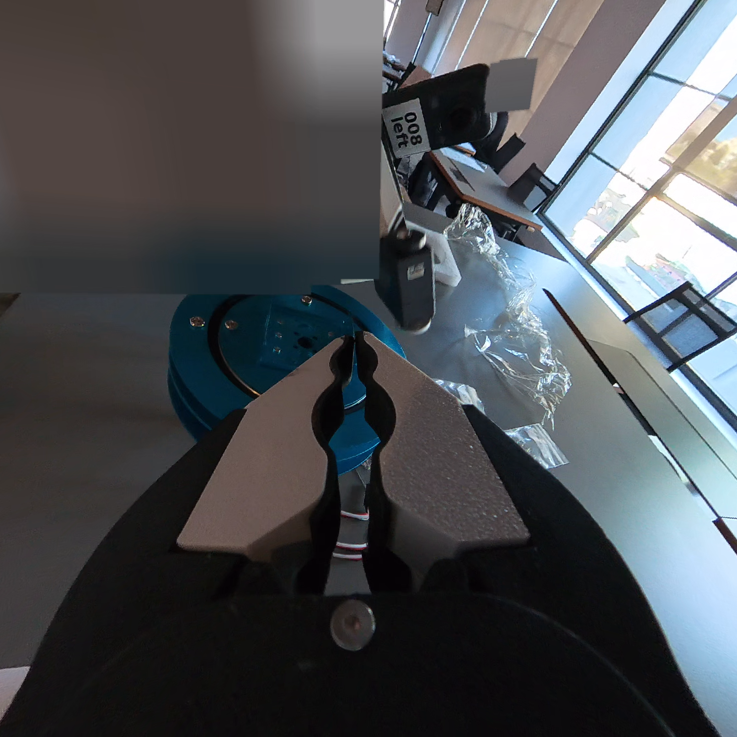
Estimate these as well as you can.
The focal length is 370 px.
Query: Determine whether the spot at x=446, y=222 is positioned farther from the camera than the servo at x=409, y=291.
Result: yes
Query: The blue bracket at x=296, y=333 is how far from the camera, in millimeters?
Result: It's 186 millimeters away.
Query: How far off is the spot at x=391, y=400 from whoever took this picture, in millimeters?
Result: 98 millimeters.
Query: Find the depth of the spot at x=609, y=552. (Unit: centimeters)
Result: About 6.4 centimeters from the camera.
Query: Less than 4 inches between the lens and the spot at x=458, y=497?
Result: yes
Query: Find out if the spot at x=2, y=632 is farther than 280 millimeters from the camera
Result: no
